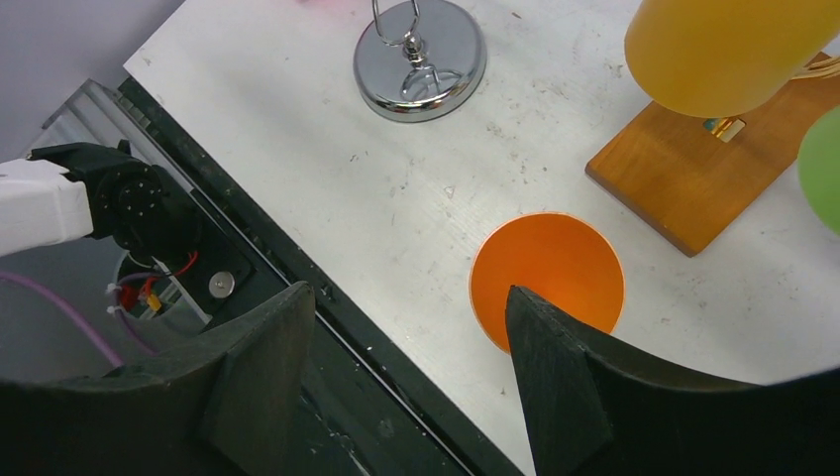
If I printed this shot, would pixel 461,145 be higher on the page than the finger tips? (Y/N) Y.
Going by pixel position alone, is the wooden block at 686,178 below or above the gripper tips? Above.
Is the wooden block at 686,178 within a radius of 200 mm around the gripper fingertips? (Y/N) N.
